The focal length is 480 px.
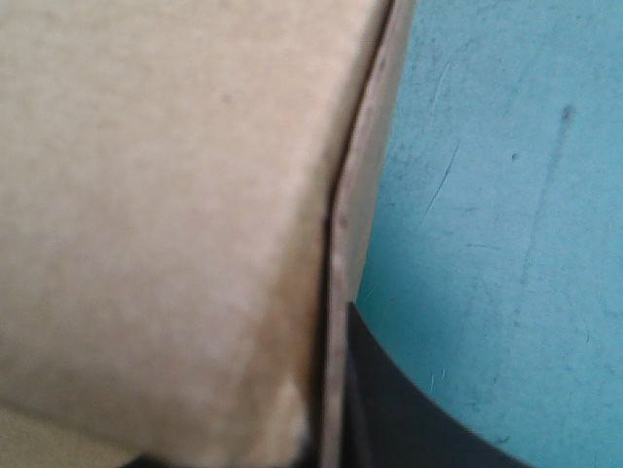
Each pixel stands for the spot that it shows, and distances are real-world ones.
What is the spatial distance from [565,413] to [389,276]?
0.377 ft

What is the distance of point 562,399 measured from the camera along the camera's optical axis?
25.8 centimetres

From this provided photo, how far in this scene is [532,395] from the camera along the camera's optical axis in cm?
26.1

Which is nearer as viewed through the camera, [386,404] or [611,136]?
[386,404]

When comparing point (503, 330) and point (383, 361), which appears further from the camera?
point (503, 330)

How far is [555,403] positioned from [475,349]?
0.047 meters

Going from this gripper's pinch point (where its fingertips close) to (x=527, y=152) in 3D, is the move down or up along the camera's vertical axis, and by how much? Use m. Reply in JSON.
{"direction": "up", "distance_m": 0.066}

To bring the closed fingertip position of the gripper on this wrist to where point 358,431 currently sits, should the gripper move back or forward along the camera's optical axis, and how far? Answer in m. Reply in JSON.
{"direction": "back", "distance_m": 0.054}

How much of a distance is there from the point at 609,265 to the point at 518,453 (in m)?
0.112

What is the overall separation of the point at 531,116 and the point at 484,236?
0.074 m

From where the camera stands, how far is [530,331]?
0.265 metres

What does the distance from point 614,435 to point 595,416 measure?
0.013 m

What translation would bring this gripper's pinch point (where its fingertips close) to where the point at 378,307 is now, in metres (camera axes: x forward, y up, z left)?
(0.159, -0.024, -0.038)

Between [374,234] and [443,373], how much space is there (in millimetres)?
87

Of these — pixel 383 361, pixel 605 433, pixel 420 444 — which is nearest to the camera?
pixel 420 444

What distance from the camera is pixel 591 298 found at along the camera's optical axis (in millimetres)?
261

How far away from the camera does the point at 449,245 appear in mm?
278

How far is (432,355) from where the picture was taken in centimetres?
27.3

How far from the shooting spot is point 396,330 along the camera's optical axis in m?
0.278

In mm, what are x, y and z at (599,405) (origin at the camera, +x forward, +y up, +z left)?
(255, -102, -152)

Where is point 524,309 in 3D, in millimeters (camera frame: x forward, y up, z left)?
(267, -54, -118)

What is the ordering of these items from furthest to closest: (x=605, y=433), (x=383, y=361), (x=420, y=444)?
(x=605, y=433) → (x=383, y=361) → (x=420, y=444)

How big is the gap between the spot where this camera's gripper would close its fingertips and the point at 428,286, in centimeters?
17.0

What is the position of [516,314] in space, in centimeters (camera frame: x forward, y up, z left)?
(26.7, -5.7, -11.3)

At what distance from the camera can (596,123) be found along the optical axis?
0.894 ft

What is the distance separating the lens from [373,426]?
69mm

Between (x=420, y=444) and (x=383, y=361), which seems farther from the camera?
(x=383, y=361)
